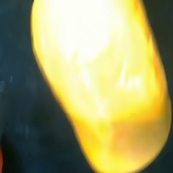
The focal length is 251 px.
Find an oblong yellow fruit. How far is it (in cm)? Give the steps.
Position in the image: (100, 65)
Edges: (49, 84), (157, 50)
Size in pixels = sqrt((157 - 49)^2 + (84 - 50)^2) = 113 px
Actual size: about 5.4 cm
Depth = focal length * actual size / size in pixels = 251 * 5.4 / 113 = 12.0 cm
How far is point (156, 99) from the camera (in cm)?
11.6
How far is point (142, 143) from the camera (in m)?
0.12
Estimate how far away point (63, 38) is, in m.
0.11
